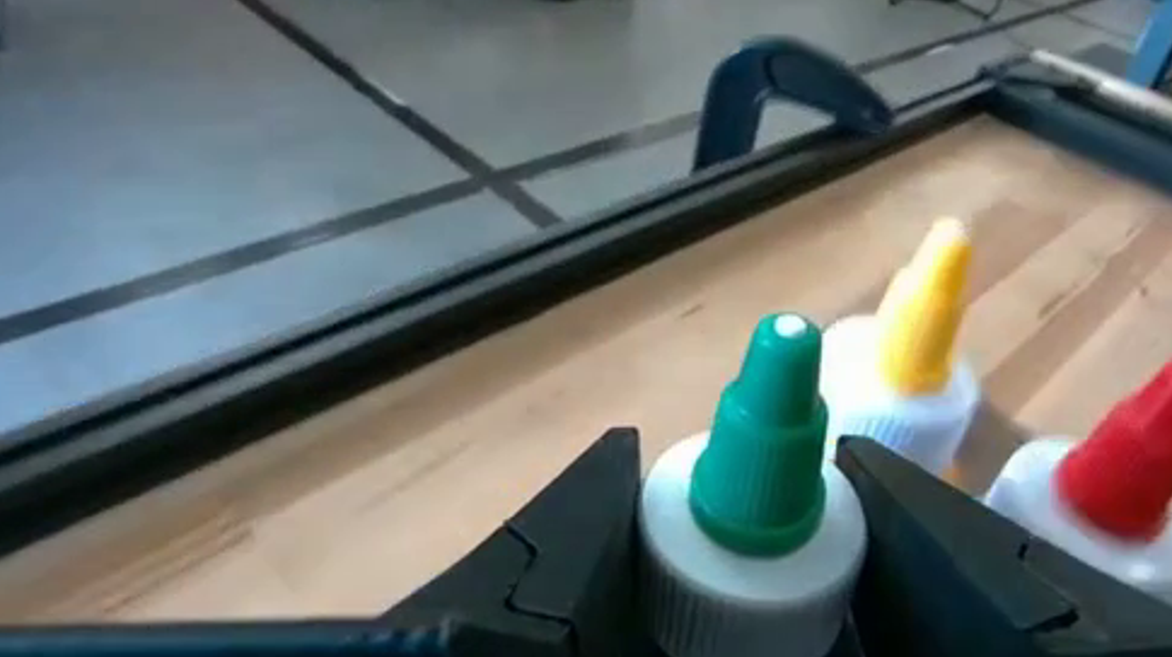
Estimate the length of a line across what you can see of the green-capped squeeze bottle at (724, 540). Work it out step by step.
True size ≈ 2.5 cm
Endpoints: (640, 536), (864, 547)
Size in pixels = √((864 − 640)² + (547 − 536)²) = 224 px
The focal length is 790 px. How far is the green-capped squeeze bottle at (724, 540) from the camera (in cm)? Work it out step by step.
Distance = focal length × true size ÷ size in pixels = 790 × 2.5 ÷ 224 = 8.8 cm
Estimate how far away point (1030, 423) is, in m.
0.274
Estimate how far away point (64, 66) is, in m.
2.100
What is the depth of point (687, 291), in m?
0.307
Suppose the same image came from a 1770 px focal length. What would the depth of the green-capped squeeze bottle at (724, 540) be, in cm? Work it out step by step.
Distance = focal length × true size ÷ size in pixels = 1770 × 2.5 ÷ 224 = 19.8 cm
